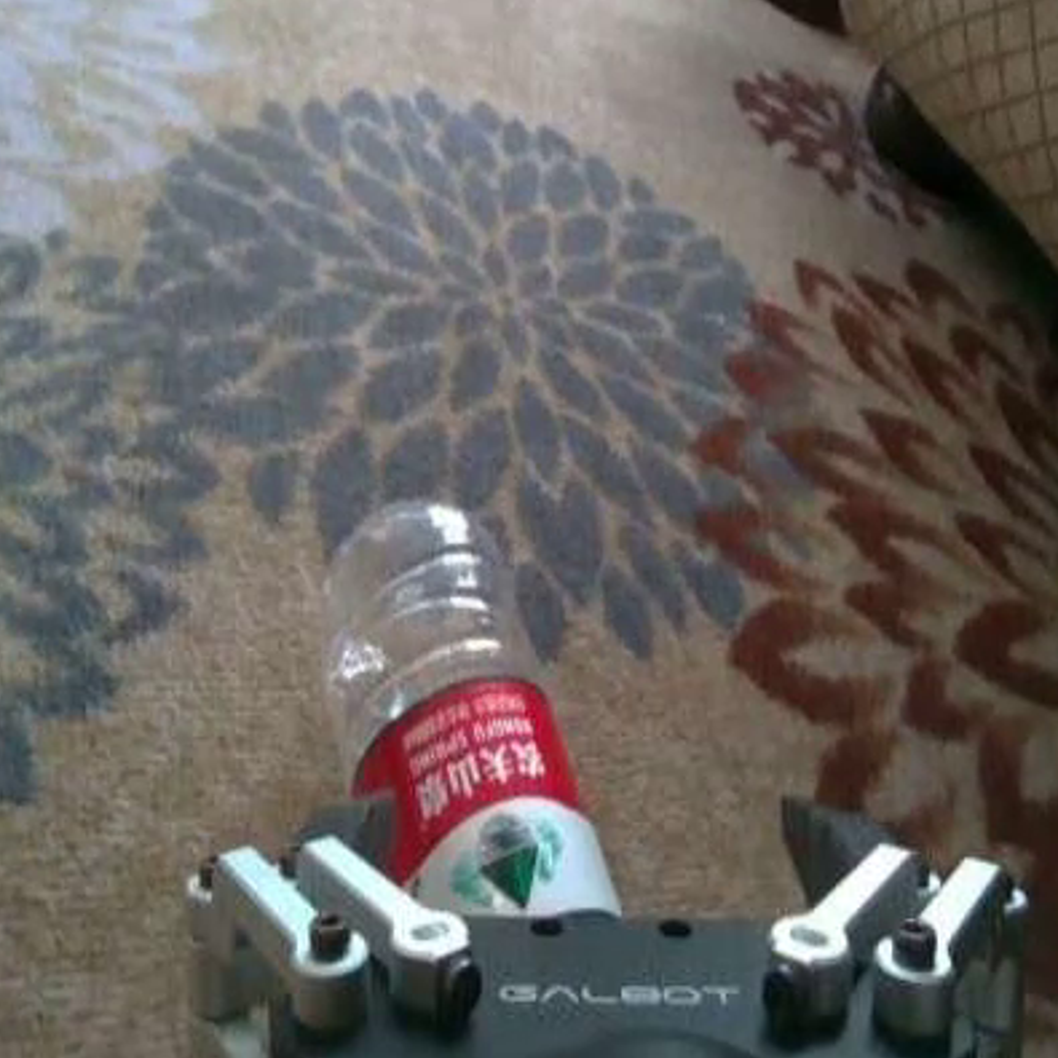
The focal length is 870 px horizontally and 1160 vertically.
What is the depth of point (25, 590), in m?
0.279
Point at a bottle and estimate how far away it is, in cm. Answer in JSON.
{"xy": [443, 721], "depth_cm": 22.9}
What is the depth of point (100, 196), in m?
0.409
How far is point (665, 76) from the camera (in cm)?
71.4
